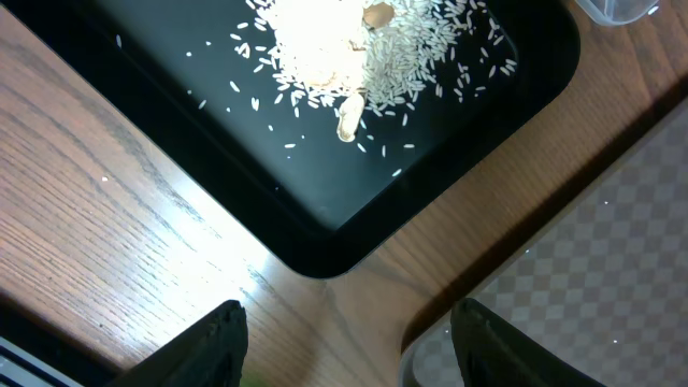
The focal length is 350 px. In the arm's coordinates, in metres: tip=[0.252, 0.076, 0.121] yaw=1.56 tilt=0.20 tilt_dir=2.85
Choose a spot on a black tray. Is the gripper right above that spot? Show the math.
Black tray: at (320, 202)
Going straight down, the gripper lands at: (334, 193)
Offset right in the picture: about -0.008 m
Offset up in the picture: about -0.006 m
Picture right, in the arm's axes = (cos(yaw), sin(yaw)) = (cos(1.56), sin(1.56)) = (0.011, 1.000)
Picture up, in the arm's axes = (-sin(yaw), cos(yaw)) = (-1.000, 0.011)
Move = offset right * picture right + offset up * picture up = -0.008 * (0.011, 1.000) + (-0.006) * (-1.000, 0.011) = (0.006, -0.008) m
Goal = tip + move = (0.252, 0.076) + (0.006, -0.008) = (0.258, 0.068) m
Distance to move = sqrt(0.006^2 + (-0.008)^2) = 0.010 m
Lined up (within 0.02 m)? 0.010 < 0.02, so yes
